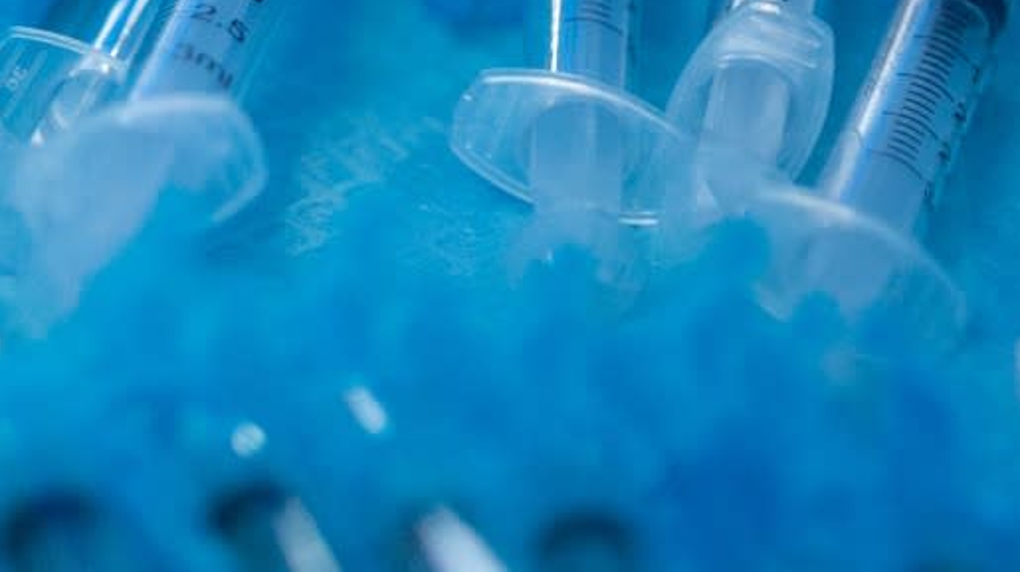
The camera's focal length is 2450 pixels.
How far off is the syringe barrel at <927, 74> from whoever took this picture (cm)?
22.4 centimeters
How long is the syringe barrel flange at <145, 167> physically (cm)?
2.1 centimeters
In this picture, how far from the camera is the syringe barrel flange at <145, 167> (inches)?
8.2 inches
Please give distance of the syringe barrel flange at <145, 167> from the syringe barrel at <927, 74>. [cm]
7.3 centimeters
